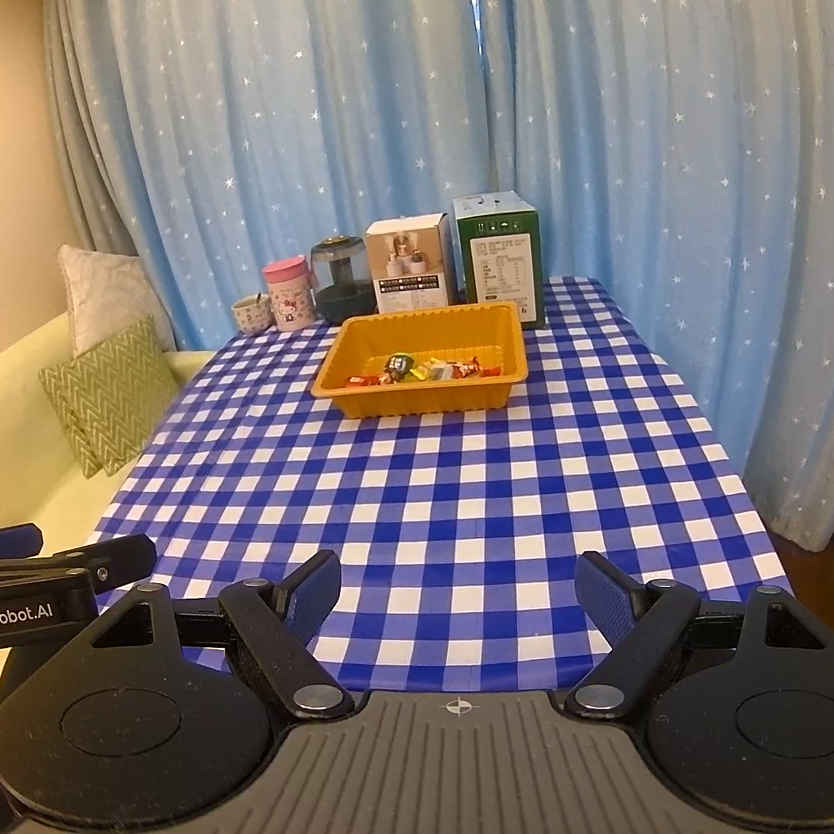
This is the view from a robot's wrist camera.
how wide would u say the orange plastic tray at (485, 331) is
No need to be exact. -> 28 cm
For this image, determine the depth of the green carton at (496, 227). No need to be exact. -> 69 cm
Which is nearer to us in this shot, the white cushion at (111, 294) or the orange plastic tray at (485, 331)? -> the orange plastic tray
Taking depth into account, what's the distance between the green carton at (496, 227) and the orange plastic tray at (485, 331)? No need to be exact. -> 17 cm
